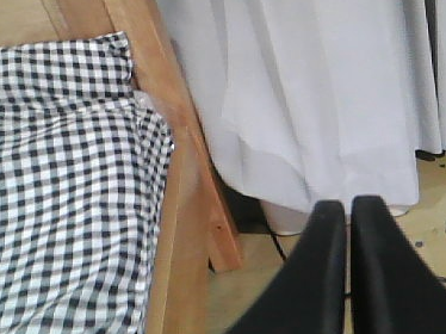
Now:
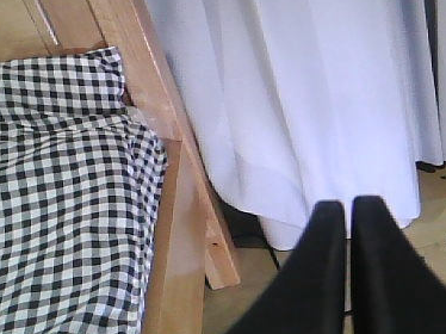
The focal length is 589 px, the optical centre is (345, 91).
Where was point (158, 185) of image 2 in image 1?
[164, 166]
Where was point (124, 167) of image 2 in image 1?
[132, 147]
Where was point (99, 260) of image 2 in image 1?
[109, 234]
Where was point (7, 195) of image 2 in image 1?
[20, 171]
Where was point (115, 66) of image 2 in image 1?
[123, 51]
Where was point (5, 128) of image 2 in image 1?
[17, 109]
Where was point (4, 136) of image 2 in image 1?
[16, 117]
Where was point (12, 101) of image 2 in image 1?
[24, 84]
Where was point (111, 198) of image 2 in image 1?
[120, 176]
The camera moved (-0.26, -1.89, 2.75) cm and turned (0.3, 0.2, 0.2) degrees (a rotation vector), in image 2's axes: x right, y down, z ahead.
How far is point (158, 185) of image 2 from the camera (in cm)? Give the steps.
In image 1: (164, 166)
Lens distortion: small
Without the rotation = (164, 166) rotated by (-0.3, -0.2, -0.2) degrees = (162, 170)
Shift in y = 170 - 185 = -15 px
Pixels from centre = 170 - 91 = 79 px
Depth = (focal length · move down - pixels from centre · move ahead) / shift = (589 · (-1.89) - 79 · 2.75) / (-15) = (-1113.21 - 217.25) / (-15) = -1330.46 / (-15) = 88.7 cm
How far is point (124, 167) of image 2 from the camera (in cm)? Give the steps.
In image 1: (132, 147)
Lens distortion: small
Without the rotation = (132, 147) rotated by (-0.3, -0.2, -0.2) degrees = (130, 151)
Shift in y = 151 - 167 = -16 px
Pixels from centre = 151 - 91 = 60 px
Depth = (focal length · move down - pixels from centre · move ahead) / shift = (589 · (-1.89) - 60 · 2.75) / (-16) = (-1113.21 - 165) / (-16) = -1278.21 / (-16) = 79.9 cm
